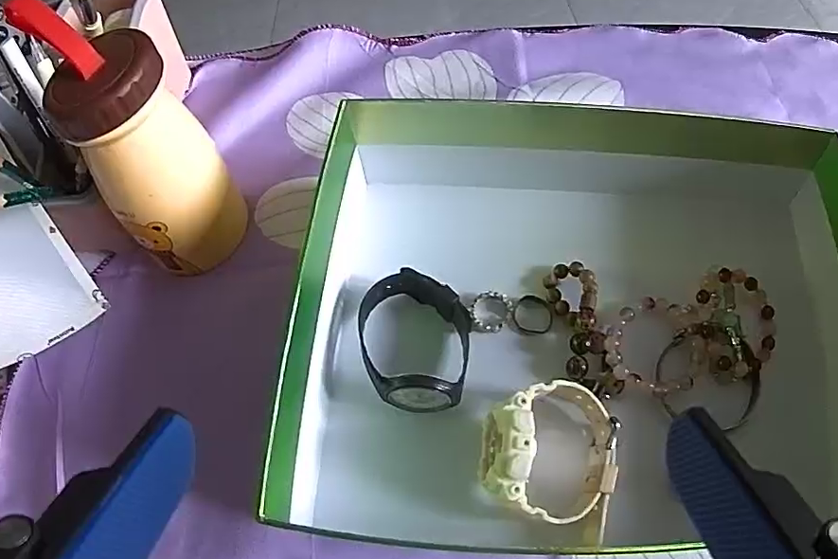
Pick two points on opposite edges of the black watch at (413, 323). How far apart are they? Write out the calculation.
Physical size ≈ 7.0 cm
Edge pixels: (405, 410), (419, 273)
Size in pixels = √((419 − 405)² + (410 − 273)²) = 138 px
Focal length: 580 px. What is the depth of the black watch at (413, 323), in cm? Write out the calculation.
Distance from the camera = focal length × physical size / size in pixels = 580 × 7.0 / 138 = 29.4 cm
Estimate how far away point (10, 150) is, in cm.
28.8
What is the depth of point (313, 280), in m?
0.258
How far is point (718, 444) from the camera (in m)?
0.091
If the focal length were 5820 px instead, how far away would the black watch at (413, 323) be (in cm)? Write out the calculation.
Distance from the camera = focal length × physical size / size in pixels = 5820 × 7.0 / 138 = 295.2 cm
